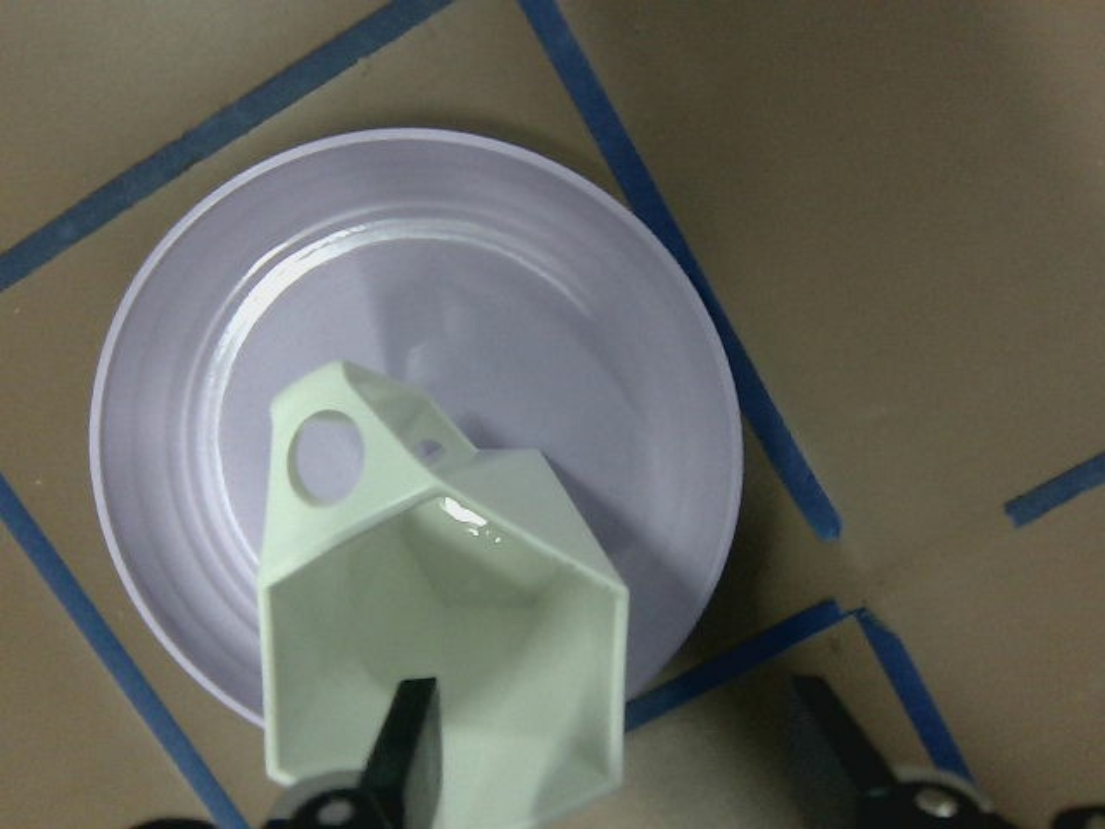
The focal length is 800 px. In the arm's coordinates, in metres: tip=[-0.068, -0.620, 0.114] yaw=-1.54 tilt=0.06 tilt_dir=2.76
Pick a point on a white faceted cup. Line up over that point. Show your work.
White faceted cup: at (503, 641)
Where the gripper would land: (614, 656)
Offset right in the image ≈ -0.032 m
Offset up in the image ≈ -0.028 m
Image right, in the arm's axes = (cos(yaw), sin(yaw)) = (cos(-1.54), sin(-1.54)) = (0.031, -1.000)
Image up, in the arm's axes = (-sin(yaw), cos(yaw)) = (1.000, 0.031)
Move = offset right * image right + offset up * image up = -0.032 * (0.031, -1.000) + (-0.028) * (1.000, 0.031) = (-0.029, 0.031) m
Target = tip + move = (-0.068, -0.620) + (-0.029, 0.031) = (-0.097, -0.589) m
Length of the move = sqrt((-0.029)^2 + 0.031^2) = 0.042 m
Lined up before moving (within 0.02 m)? 0.042 >= 0.02, so no
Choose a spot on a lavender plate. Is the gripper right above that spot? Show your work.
Lavender plate: at (520, 311)
Where the gripper would land: (614, 656)
Offset right in the image ≈ -0.026 m
Offset up in the image ≈ 0.075 m
Image right, in the arm's axes = (cos(yaw), sin(yaw)) = (cos(-1.54), sin(-1.54)) = (0.031, -1.000)
Image up, in the arm's axes = (-sin(yaw), cos(yaw)) = (1.000, 0.031)
Move = offset right * image right + offset up * image up = -0.026 * (0.031, -1.000) + 0.075 * (1.000, 0.031) = (0.074, 0.028) m
Target = tip + move = (-0.068, -0.620) + (0.074, 0.028) = (0.006, -0.592) m
Length of the move = sqrt(0.074^2 + 0.028^2) = 0.079 m
Lined up (within 0.02 m)? 0.079 >= 0.02, so no
